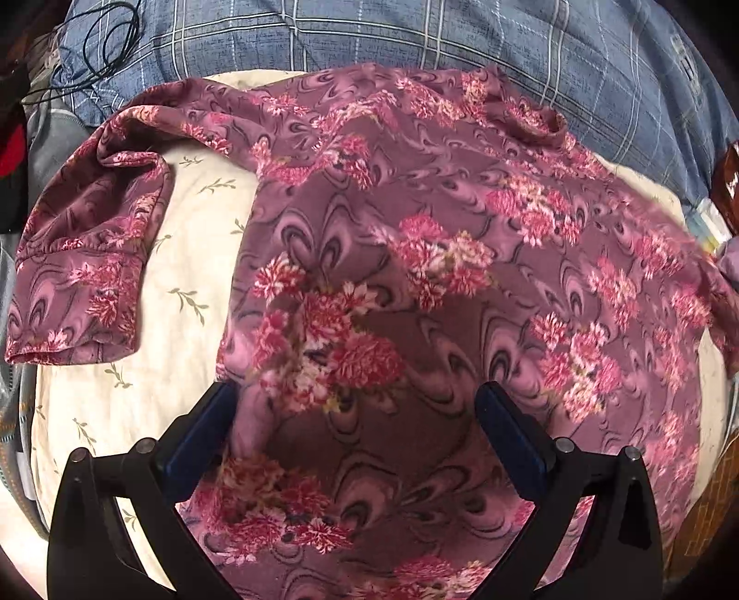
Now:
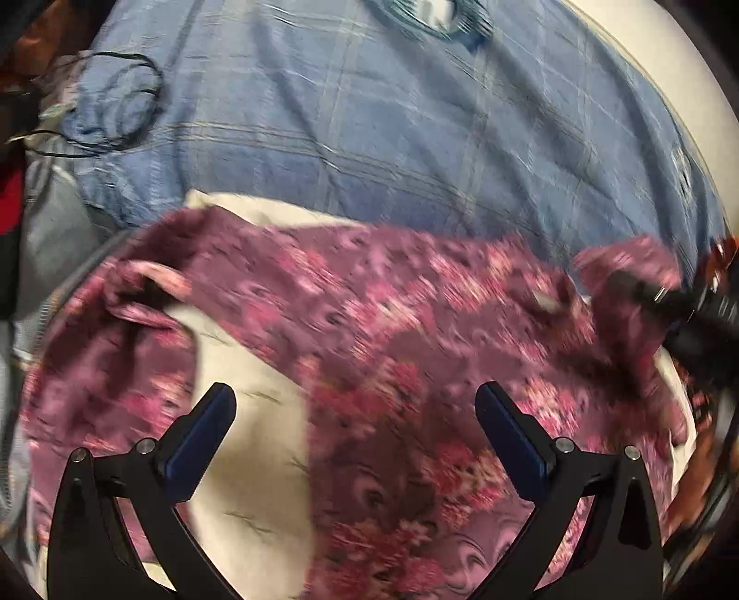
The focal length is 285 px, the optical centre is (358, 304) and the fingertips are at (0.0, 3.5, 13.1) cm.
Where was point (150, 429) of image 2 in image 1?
[124, 231]
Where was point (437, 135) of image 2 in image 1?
out of view
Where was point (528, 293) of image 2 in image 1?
[509, 117]
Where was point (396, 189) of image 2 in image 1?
[360, 38]
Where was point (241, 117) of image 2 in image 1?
[212, 15]
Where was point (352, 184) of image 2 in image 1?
[319, 41]
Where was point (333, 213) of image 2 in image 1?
[305, 69]
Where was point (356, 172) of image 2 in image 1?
[321, 30]
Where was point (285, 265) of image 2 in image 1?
[256, 103]
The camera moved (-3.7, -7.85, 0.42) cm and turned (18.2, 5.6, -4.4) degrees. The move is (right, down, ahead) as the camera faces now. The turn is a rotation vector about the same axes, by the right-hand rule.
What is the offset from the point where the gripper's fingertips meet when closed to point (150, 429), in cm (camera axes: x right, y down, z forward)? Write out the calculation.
Same point in image 1: (124, 231)
Lens distortion: too large to triangulate
Estimated depth ≈ 11.1 cm
Right of the camera ≈ -11.1 cm
Down from the camera ≈ 6.7 cm
Offset = (right, down, depth) - fingertips = (-11.1, 6.7, 11.1) - (0.0, 3.5, 13.1) = (-11.1, 3.2, -2.0) cm
Between the fingers? no
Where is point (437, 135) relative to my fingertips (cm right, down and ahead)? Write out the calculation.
Same point in image 1: out of view, so can't triangulate
Estimated depth ≈ 22.0 cm
Right of the camera ≈ 7.2 cm
Down from the camera ≈ -15.5 cm
Offset = (right, down, depth) - fingertips = (7.2, -15.5, 22.0) - (0.0, 3.5, 13.1) = (7.2, -19.0, 8.9) cm
Between the fingers? no
